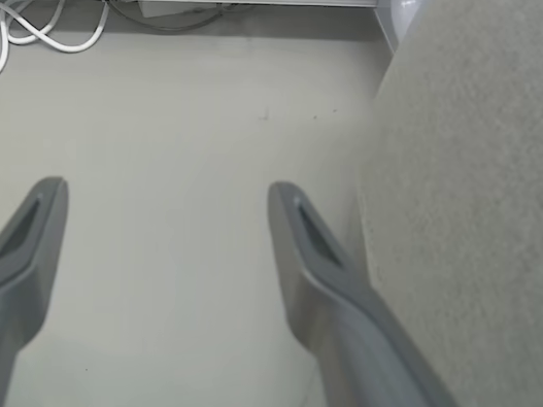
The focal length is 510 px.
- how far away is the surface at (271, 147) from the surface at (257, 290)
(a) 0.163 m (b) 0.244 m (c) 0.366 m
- a
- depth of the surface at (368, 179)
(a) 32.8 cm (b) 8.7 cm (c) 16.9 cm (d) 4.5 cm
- a
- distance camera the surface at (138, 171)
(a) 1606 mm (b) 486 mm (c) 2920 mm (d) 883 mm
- b
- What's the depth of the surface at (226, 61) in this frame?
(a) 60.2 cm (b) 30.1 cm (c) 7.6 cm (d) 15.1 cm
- a
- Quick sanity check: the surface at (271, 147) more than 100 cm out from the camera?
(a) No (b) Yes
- a
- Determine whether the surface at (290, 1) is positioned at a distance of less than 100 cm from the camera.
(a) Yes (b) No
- a
